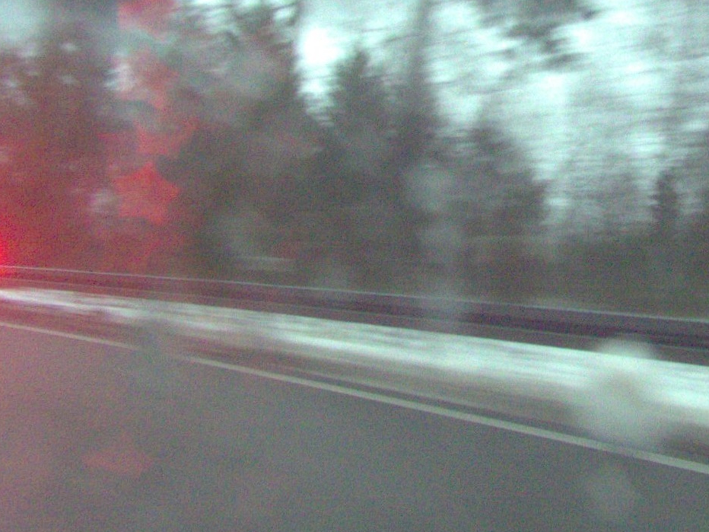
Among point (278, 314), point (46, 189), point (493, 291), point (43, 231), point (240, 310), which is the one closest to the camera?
point (278, 314)

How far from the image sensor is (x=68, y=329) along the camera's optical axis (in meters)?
11.6

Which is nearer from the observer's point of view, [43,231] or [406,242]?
[406,242]

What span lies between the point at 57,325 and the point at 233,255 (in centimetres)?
540

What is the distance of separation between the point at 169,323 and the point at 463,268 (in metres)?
4.51

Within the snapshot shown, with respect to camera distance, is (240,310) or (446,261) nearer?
(240,310)

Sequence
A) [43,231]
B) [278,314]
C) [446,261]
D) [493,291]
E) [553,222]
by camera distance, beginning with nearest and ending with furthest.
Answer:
[278,314] → [493,291] → [553,222] → [446,261] → [43,231]

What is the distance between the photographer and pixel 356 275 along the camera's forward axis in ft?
40.2

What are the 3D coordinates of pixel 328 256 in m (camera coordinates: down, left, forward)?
(-0.16, 0.41, 13.48)

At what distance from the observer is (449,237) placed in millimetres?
11571

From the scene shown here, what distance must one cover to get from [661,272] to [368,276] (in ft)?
16.4

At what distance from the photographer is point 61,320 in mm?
12570

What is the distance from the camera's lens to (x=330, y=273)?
13.2 metres

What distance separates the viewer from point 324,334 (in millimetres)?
10942

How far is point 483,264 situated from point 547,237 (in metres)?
1.05

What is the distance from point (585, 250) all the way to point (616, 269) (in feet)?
2.08

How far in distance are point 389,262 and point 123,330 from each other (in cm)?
424

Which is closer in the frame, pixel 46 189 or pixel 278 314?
pixel 278 314

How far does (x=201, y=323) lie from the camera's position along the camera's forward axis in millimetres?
10924

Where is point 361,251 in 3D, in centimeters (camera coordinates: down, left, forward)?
(-27, -17, 1429)

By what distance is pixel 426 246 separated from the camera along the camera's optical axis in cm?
1263

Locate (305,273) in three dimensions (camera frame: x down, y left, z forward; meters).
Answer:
(0.12, 0.78, 13.37)

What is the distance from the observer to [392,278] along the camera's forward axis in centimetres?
1277
